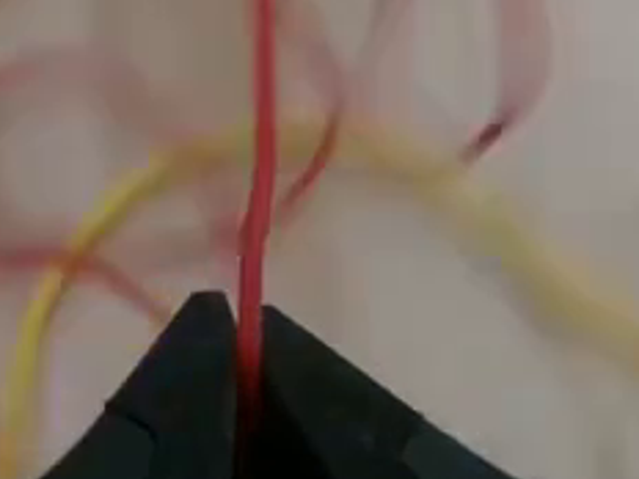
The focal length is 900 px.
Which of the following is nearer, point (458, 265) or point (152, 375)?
point (152, 375)

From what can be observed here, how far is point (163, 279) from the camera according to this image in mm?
180

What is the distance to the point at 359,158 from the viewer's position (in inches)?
7.64

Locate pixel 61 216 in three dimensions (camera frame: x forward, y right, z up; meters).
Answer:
(0.180, -0.054, 0.005)

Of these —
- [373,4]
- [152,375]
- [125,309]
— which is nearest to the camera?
[152,375]

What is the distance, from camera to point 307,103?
0.642 ft

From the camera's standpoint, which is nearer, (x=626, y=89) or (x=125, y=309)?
(x=125, y=309)

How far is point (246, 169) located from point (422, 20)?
54 millimetres

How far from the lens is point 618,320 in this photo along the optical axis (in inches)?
7.54

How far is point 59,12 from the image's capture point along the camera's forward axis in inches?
7.62

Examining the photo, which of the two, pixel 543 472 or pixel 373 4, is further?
pixel 373 4

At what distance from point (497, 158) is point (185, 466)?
14.5 centimetres

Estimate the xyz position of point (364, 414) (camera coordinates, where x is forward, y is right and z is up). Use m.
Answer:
(0.078, 0.003, -0.015)

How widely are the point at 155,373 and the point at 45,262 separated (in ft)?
0.341

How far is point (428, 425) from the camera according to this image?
0.077m

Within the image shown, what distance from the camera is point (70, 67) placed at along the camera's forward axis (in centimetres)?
19.0

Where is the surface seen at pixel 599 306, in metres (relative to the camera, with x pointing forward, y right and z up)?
(0.192, 0.054, -0.013)

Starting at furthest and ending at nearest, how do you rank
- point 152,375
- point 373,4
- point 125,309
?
point 373,4, point 125,309, point 152,375

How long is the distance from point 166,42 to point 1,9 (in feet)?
0.128

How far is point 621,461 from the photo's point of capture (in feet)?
0.605

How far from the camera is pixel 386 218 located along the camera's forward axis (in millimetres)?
191

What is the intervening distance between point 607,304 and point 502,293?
2.1 cm
